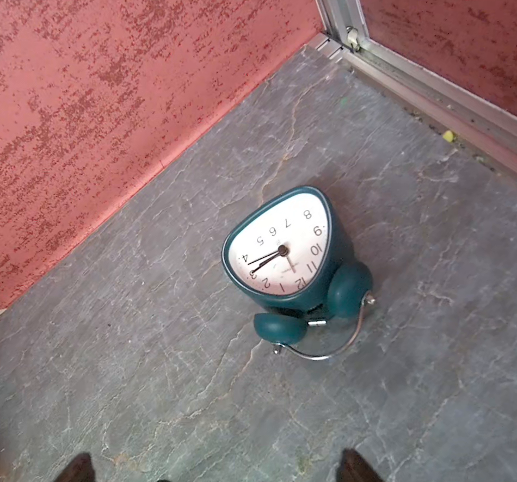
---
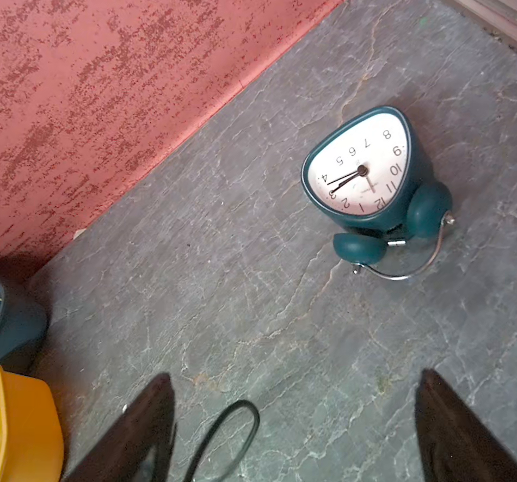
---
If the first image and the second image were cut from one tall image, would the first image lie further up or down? Up
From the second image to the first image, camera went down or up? Up
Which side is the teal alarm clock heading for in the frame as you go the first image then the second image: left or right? Right
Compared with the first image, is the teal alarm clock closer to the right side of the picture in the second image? Yes
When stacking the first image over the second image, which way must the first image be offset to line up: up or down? Up
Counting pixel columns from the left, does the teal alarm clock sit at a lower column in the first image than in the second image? Yes
